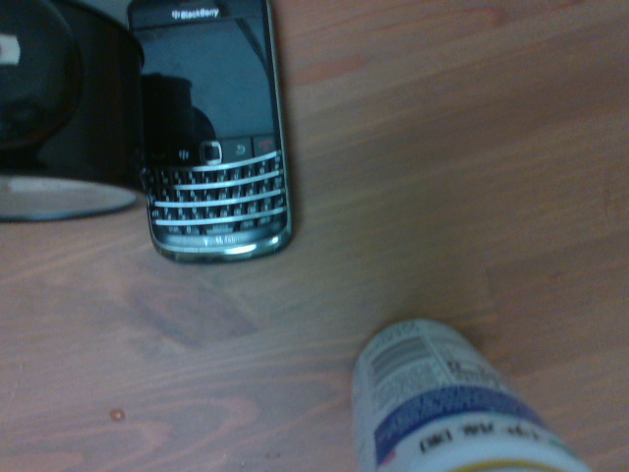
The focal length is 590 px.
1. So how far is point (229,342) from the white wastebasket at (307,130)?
I can't answer that: there isn't a white wastebasket in the photo.
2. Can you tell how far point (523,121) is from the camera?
~27.9 cm.
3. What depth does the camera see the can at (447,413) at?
~18.8 cm.
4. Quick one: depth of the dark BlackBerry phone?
~26.6 cm.
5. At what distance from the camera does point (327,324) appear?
~28.0 cm.
